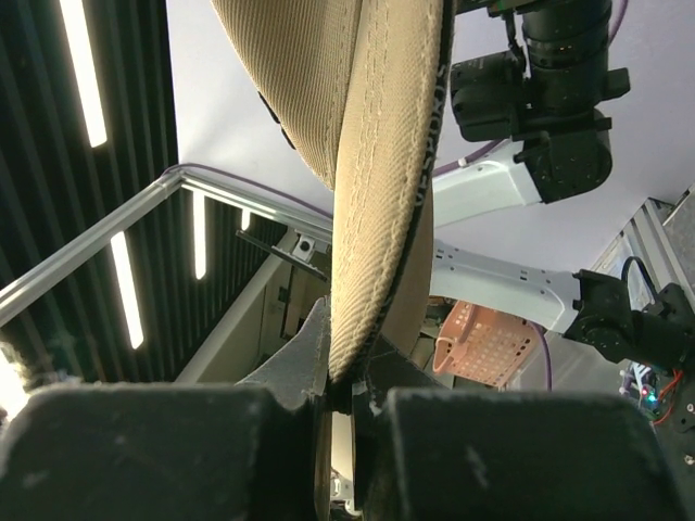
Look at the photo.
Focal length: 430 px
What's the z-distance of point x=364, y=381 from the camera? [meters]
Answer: The depth is 0.078 meters.
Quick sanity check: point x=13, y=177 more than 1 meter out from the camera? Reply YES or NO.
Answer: YES
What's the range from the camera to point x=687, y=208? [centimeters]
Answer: The camera is 60.9 centimeters from point x=687, y=208.
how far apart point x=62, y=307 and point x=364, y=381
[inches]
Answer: Approximately 118.6 inches.
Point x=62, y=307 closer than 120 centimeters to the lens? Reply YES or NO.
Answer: NO
